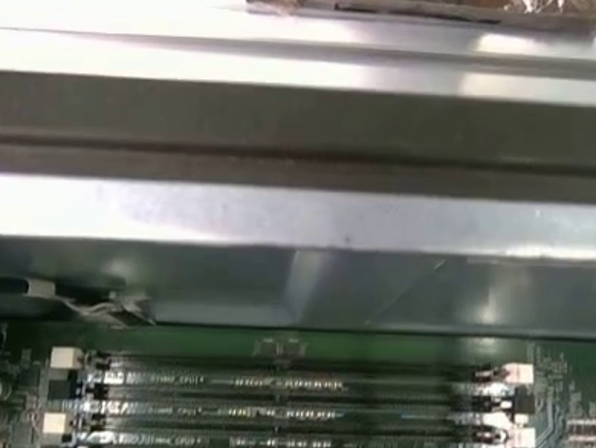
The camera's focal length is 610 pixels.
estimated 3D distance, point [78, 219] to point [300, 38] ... 21.7 centimetres
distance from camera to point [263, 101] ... 7.0 centimetres
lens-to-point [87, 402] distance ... 19.4 centimetres
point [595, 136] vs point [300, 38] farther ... point [300, 38]
